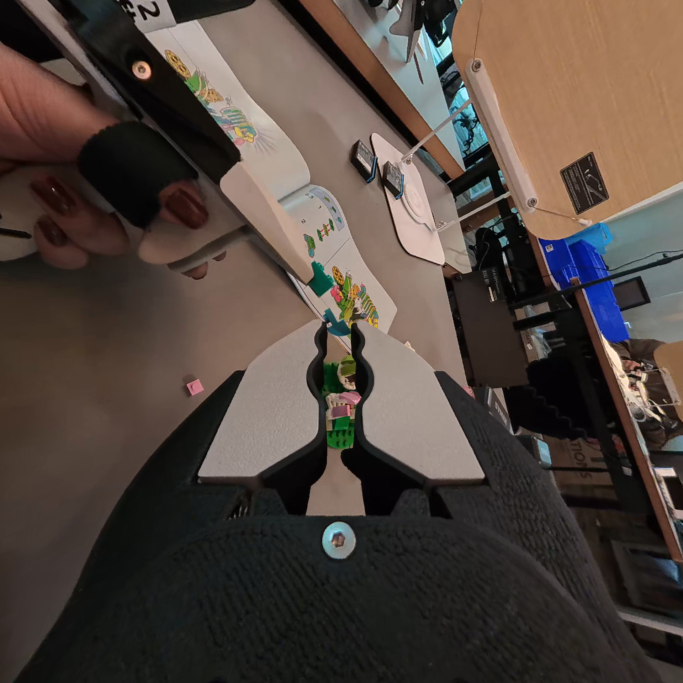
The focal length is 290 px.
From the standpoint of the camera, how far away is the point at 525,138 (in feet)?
1.31

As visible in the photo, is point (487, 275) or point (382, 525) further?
point (487, 275)

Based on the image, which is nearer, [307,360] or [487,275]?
[307,360]

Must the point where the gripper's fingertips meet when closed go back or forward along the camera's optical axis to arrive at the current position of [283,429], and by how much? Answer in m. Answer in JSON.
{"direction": "back", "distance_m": 0.070}

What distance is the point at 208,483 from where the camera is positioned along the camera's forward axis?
63 mm

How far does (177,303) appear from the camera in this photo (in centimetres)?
19.3

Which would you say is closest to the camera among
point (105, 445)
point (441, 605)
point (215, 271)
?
point (441, 605)

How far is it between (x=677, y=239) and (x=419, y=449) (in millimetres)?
4258

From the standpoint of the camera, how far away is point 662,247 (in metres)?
2.78

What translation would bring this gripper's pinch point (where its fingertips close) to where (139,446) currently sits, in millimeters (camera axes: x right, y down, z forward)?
(-111, 66, 13)

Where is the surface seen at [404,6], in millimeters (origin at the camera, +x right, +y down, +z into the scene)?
(115, -606, 519)

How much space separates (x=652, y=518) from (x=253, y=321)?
184.5 centimetres

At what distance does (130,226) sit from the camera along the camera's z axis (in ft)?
0.61

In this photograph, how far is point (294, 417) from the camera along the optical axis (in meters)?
0.08

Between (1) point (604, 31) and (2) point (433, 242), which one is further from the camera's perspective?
(2) point (433, 242)

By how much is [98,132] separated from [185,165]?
0.095 ft

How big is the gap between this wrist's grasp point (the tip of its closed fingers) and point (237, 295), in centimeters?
11.8

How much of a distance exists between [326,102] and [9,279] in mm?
433

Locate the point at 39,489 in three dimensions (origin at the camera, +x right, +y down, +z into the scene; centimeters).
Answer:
(-13.6, 6.7, 12.9)

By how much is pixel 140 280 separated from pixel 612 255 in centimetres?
419.0

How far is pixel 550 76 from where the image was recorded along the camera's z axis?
366 mm

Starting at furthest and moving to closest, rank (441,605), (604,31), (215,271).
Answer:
(604,31)
(215,271)
(441,605)

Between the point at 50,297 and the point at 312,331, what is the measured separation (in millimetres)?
144

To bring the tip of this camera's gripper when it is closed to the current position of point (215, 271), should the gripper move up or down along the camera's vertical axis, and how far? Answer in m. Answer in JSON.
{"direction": "up", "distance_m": 0.045}

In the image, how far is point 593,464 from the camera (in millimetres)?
2939

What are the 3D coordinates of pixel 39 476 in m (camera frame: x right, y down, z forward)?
(-0.137, 0.061, 0.130)

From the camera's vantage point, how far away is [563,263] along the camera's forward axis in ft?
5.07
